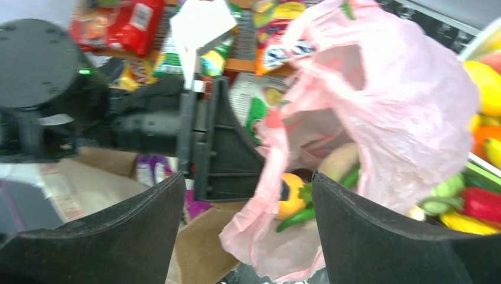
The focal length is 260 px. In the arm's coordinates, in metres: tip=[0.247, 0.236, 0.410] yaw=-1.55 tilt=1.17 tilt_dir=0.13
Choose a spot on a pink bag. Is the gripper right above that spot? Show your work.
Pink bag: pixel (380, 75)
Going straight down, the gripper lands at: (266, 188)
Error right in the image: about 0.109 m
Error up in the image: about 0.108 m
Image right, in the arm's axes = (cos(yaw), sin(yaw)) = (cos(-1.55), sin(-1.55)) = (0.021, -1.000)
Image up, in the arm's axes = (-sin(yaw), cos(yaw)) = (1.000, 0.021)
Move = error right * image right + error up * image up = 0.109 * (0.021, -1.000) + 0.108 * (1.000, 0.021) = (0.110, -0.107) m
New position = tip + move = (0.247, 0.236) + (0.110, -0.107) = (0.357, 0.129) m
Distance to move = sqrt(0.110^2 + (-0.107)^2) = 0.153 m
Lined up (within 0.02 m)? 0.153 >= 0.02, so no
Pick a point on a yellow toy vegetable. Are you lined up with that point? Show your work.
Yellow toy vegetable: pixel (458, 222)
Going straight down, the gripper lands at: (266, 188)
Error right in the image: about 0.248 m
Error up in the image: about -0.033 m
Image right, in the arm's axes = (cos(yaw), sin(yaw)) = (cos(-1.55), sin(-1.55)) = (0.021, -1.000)
Image up, in the arm's axes = (-sin(yaw), cos(yaw)) = (1.000, 0.021)
Move = error right * image right + error up * image up = 0.248 * (0.021, -1.000) + (-0.033) * (1.000, 0.021) = (-0.028, -0.249) m
New position = tip + move = (0.247, 0.236) + (-0.028, -0.249) = (0.219, -0.013) m
Distance to move = sqrt((-0.028)^2 + (-0.249)^2) = 0.251 m
Lined up (within 0.02 m)? 0.251 >= 0.02, so no
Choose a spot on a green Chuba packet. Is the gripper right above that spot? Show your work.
Green Chuba packet: pixel (168, 64)
Going straight down, the gripper lands at: (266, 188)
Error right in the image: about -0.191 m
Error up in the image: about 0.235 m
Image right, in the arm's axes = (cos(yaw), sin(yaw)) = (cos(-1.55), sin(-1.55)) = (0.021, -1.000)
Image up, in the arm's axes = (-sin(yaw), cos(yaw)) = (1.000, 0.021)
Move = error right * image right + error up * image up = -0.191 * (0.021, -1.000) + 0.235 * (1.000, 0.021) = (0.231, 0.196) m
New position = tip + move = (0.247, 0.236) + (0.231, 0.196) = (0.478, 0.432) m
Distance to move = sqrt(0.231^2 + 0.196^2) = 0.303 m
Lined up (within 0.02 m)? 0.303 >= 0.02, so no
